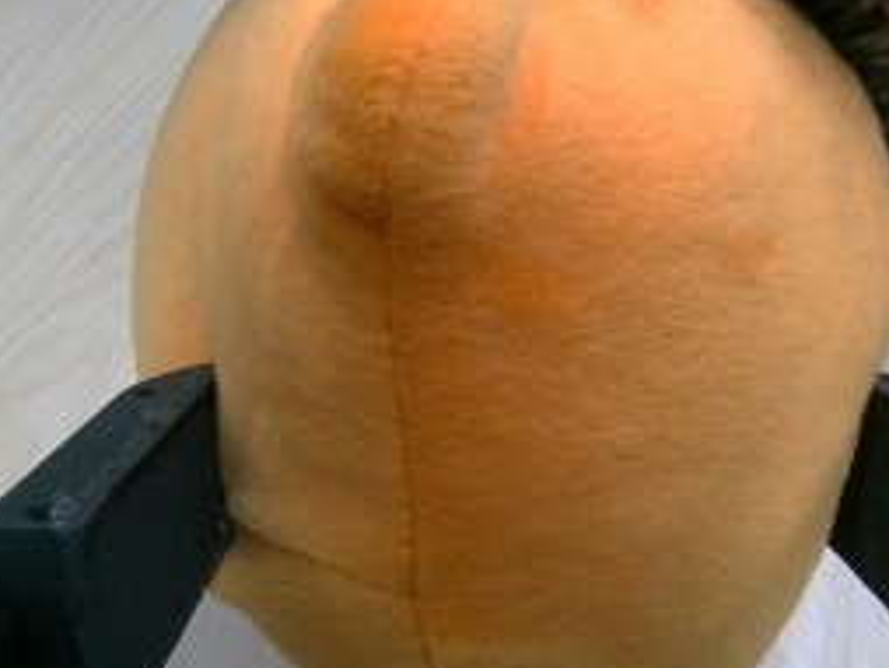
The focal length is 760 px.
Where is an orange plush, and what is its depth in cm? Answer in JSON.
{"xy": [519, 229], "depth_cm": 5.9}
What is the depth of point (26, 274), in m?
0.220
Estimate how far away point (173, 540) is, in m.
0.075
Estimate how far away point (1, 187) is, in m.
0.253
